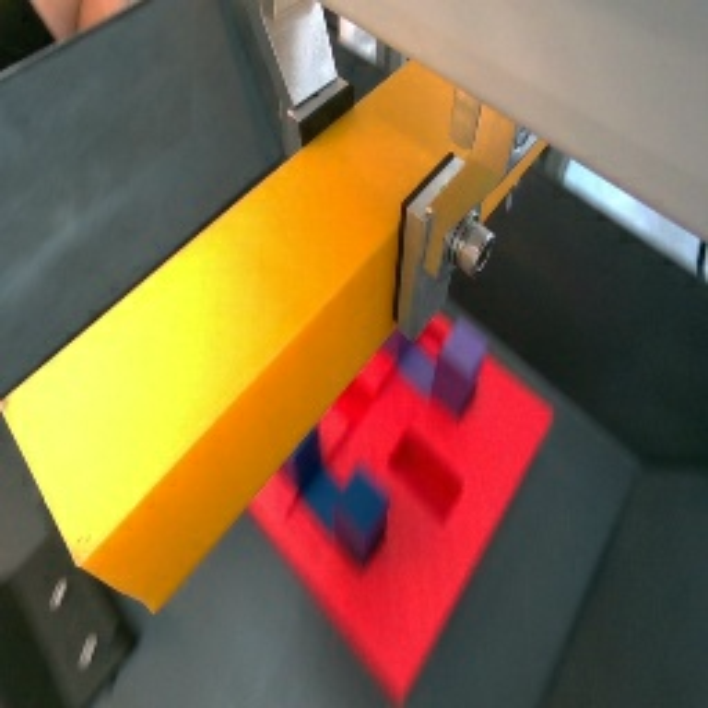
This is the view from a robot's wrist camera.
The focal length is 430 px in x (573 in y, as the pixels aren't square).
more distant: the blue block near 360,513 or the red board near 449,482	The red board.
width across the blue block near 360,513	35 millimeters.
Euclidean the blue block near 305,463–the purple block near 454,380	136 millimeters.
